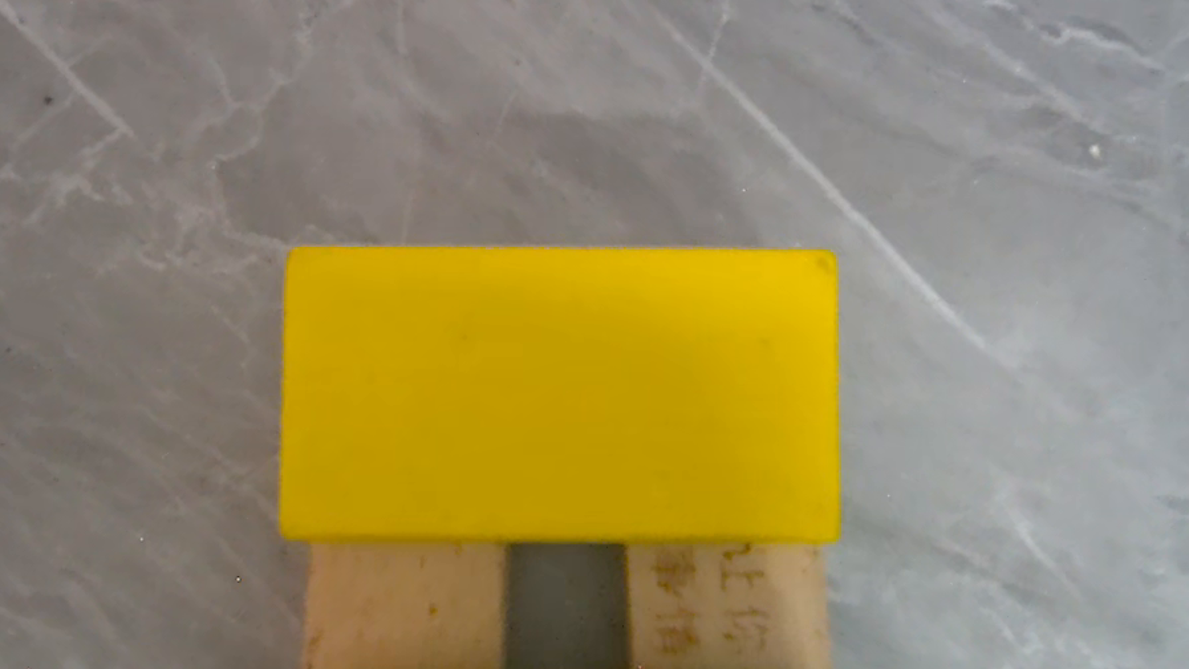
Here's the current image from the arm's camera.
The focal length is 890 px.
Could you tell me how long the yellow block is in the real world?
A: 6 centimeters B: 3 centimeters
A
what depth is the yellow block at
A: 14 centimeters B: 7 centimeters C: 5 centimeters D: 10 centimeters
D
